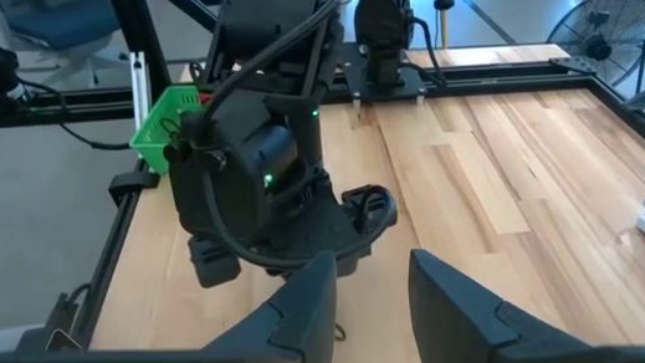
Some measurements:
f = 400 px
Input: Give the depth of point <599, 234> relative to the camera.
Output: 44.9 cm
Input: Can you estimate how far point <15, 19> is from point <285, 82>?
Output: 271.7 cm
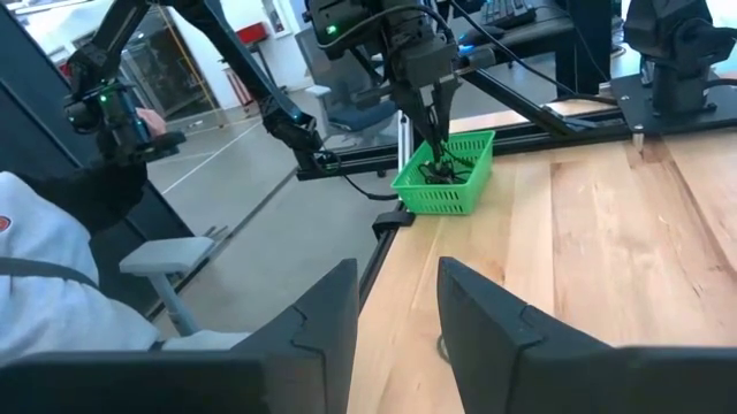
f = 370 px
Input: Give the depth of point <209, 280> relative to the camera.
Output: 218.4 cm
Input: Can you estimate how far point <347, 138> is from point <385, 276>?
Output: 249.7 cm
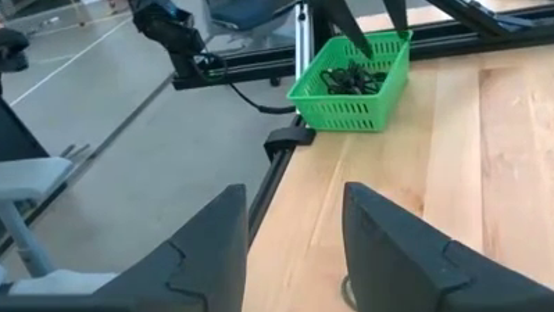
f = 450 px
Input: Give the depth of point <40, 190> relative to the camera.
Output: 78.6 cm
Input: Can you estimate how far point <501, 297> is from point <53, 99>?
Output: 399.6 cm
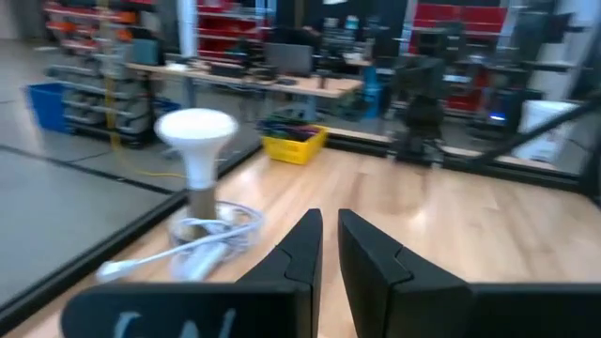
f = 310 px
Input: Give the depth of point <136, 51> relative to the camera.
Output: 239.4 cm
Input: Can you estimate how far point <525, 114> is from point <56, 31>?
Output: 473.7 cm
